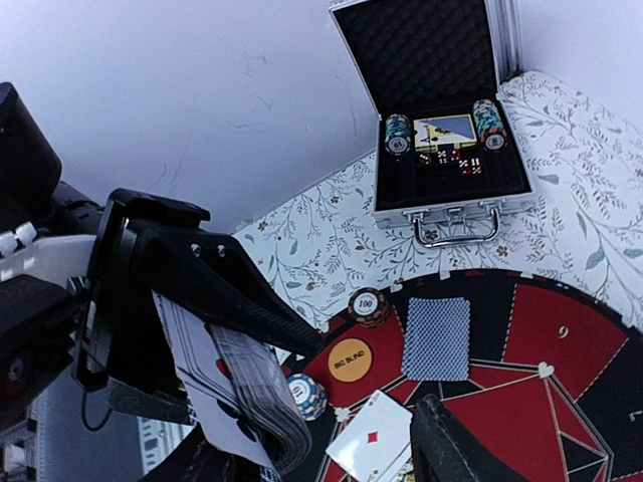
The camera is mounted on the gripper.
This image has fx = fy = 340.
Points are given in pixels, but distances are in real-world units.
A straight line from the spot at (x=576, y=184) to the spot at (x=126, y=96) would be 25 in long.
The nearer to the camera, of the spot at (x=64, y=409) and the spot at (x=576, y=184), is the spot at (x=576, y=184).
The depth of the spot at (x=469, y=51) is 16 in.
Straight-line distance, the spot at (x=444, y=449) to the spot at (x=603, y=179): 18 in.
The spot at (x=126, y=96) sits 16 in from the camera.
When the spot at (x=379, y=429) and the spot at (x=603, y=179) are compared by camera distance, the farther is the spot at (x=603, y=179).
